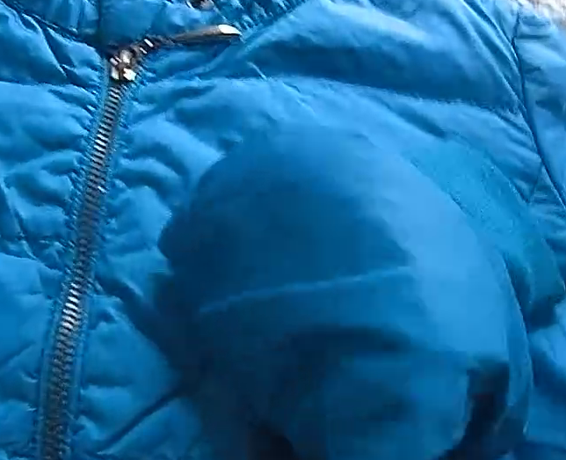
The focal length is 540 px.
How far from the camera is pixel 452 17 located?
8.39 inches

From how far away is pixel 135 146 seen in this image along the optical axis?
0.169 metres

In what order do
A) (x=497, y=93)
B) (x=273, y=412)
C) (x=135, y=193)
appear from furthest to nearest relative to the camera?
1. (x=497, y=93)
2. (x=135, y=193)
3. (x=273, y=412)

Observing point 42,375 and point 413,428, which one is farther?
point 42,375

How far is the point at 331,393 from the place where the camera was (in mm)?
101

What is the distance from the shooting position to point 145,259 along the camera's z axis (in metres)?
0.151

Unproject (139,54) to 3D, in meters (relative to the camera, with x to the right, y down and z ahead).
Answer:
(-0.053, -0.065, 0.187)

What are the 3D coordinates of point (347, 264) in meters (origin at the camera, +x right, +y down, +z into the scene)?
(0.013, 0.007, 0.105)

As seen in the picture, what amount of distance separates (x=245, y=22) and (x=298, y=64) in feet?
0.101

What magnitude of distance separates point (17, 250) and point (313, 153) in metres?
0.092

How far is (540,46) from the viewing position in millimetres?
215

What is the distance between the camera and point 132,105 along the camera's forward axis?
177 millimetres

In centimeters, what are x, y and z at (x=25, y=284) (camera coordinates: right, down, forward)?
(-7.4, 1.3, 14.2)

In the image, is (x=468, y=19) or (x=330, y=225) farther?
(x=468, y=19)

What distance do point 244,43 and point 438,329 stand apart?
0.141 meters

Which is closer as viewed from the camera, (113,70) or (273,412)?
(273,412)

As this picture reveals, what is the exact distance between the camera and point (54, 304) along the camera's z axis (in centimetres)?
14.1

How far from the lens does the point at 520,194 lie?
17.7 centimetres

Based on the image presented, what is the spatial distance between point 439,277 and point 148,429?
80mm

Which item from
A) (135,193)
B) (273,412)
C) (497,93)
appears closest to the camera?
(273,412)

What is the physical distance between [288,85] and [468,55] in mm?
77

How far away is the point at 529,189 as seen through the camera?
179 mm

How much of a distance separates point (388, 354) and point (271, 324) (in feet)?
0.090
